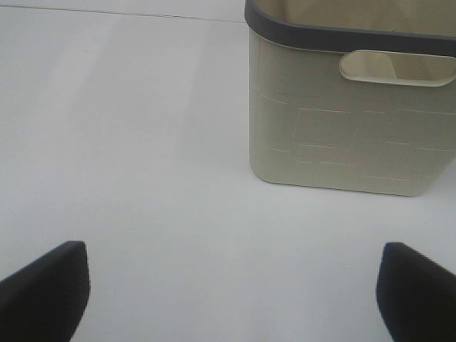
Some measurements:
1. How far ahead, along the approach direction, is the beige basket at (357,114) from the gripper fingers, in millimetres? A rough figure will do. Tell me briefly.
Close to 235 mm.
2. Does the beige basket at (357,114) appear on the right-hand side relative to the gripper?
Yes.
